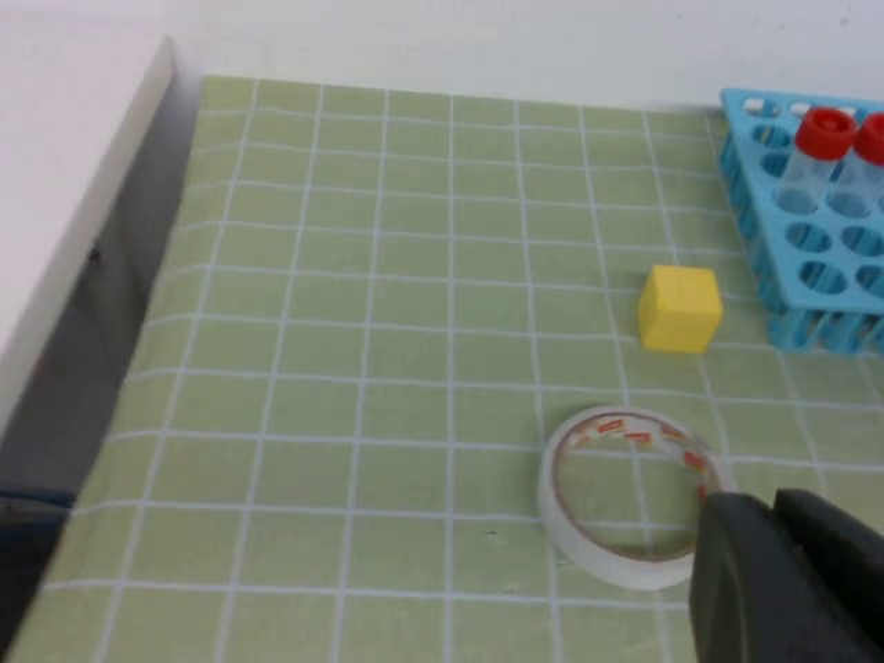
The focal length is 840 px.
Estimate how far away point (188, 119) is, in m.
0.720
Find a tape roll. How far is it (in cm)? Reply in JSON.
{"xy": [645, 427], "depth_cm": 46.3}
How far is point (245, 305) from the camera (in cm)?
52.2
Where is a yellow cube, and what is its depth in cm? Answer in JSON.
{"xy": [680, 303], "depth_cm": 49.8}
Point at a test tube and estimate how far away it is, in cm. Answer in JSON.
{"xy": [826, 131], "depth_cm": 49.5}
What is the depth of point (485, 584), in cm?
40.6
